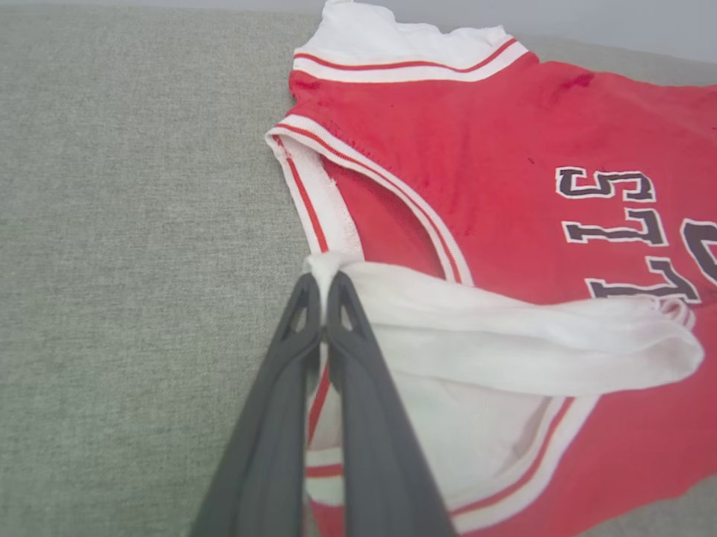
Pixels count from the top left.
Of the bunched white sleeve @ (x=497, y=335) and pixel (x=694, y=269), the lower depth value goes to the bunched white sleeve @ (x=497, y=335).
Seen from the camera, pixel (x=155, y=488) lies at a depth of 11.9 cm.
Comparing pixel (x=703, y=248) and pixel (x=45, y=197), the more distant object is pixel (x=703, y=248).
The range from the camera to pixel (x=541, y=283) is 17.9 cm.
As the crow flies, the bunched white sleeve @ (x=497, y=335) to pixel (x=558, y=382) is 3.3 cm.
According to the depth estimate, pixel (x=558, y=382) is 14.5 cm from the camera.
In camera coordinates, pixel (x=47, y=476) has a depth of 11.3 cm.
